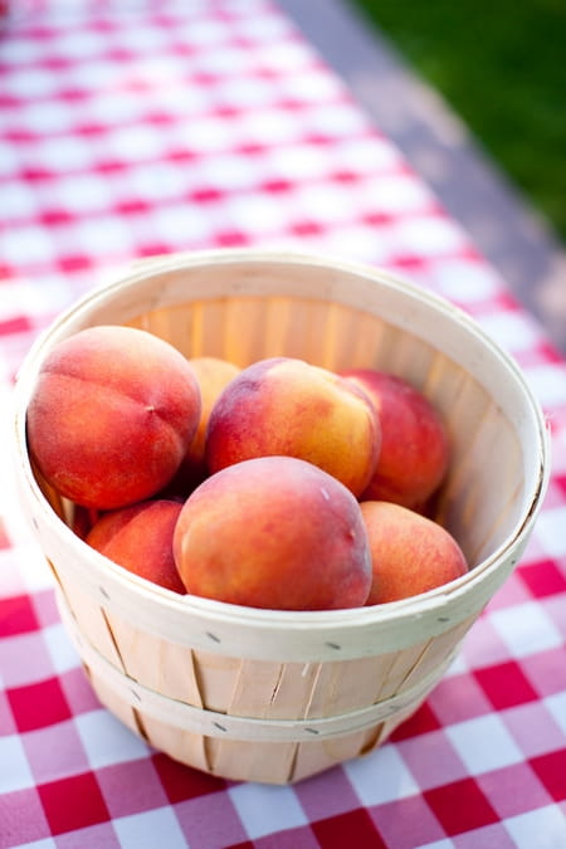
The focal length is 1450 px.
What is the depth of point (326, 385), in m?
0.647
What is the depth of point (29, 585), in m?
0.724
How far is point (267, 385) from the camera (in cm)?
64.1
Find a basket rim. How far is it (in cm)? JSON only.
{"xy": [262, 614], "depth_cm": 54.1}
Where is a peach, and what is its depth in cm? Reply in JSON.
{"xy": [274, 537], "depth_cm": 56.3}
